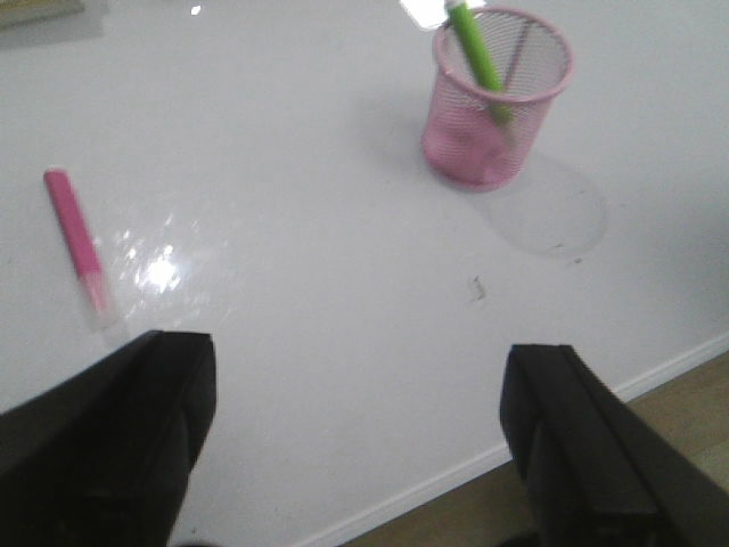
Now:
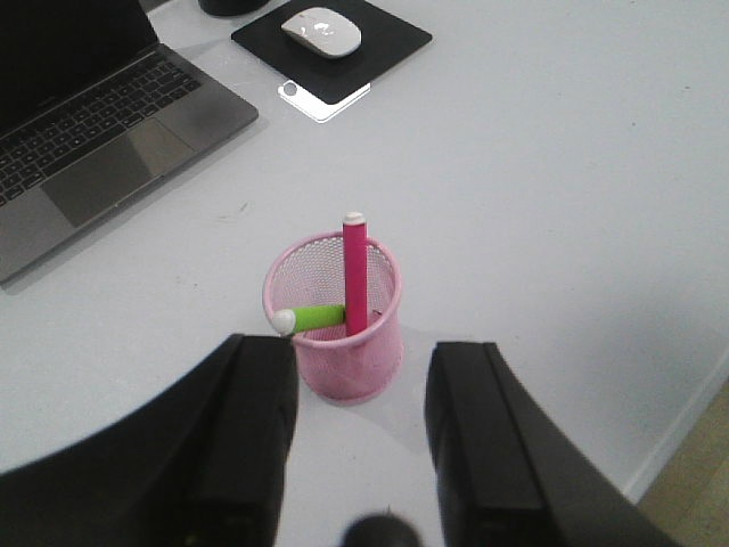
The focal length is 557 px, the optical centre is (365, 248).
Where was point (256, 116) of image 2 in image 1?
out of view
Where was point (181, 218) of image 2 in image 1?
out of view
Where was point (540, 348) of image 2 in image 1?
[658, 208]
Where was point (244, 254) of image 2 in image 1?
[395, 34]
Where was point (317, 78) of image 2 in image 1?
out of view
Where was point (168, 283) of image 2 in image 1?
[317, 33]
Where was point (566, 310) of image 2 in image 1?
[695, 187]
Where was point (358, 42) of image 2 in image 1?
out of view
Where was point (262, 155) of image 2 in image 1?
out of view
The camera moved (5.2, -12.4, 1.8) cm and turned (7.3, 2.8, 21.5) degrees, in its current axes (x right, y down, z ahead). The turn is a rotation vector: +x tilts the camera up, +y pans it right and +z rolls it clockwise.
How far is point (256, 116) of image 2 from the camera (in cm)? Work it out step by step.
In image 1: out of view, so can't triangulate
Depth by eye ≈ 60.3 cm
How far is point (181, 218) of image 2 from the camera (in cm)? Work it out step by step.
In image 1: out of view, so can't triangulate
Depth by eye ≈ 53.7 cm
